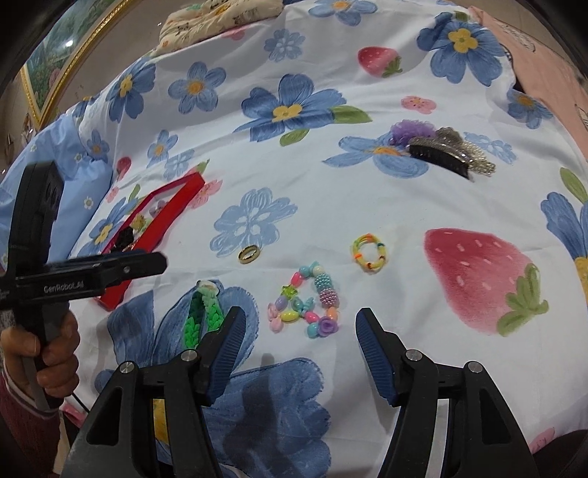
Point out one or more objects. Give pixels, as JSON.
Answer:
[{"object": "small neon bead ring", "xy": [369, 253]}, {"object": "gold ring", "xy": [250, 254]}, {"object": "beige cushion", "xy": [220, 14]}, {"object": "green braided band", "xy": [200, 312]}, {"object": "pastel bead bracelet", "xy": [309, 301]}]

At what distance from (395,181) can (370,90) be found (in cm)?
37.4

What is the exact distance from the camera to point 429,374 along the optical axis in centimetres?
6.1

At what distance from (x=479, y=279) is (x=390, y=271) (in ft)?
0.238

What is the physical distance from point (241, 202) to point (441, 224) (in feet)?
0.792

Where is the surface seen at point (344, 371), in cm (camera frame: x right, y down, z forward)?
(2.7, 7.0, 11.8)

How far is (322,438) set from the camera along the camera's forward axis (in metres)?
0.098

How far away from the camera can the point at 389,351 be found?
0.255ft

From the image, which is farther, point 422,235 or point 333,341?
point 422,235

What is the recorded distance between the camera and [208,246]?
10.19 inches

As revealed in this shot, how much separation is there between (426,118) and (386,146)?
0.170 meters

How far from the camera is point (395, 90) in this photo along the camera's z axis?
398mm

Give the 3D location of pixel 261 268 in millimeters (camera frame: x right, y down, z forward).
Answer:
(-34, 14, 206)

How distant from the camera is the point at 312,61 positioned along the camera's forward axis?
431 millimetres

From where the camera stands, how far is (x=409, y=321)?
128 millimetres

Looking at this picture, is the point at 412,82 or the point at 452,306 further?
the point at 412,82

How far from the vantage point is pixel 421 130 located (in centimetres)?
25.1

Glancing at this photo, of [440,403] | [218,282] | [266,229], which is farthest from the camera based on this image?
[266,229]
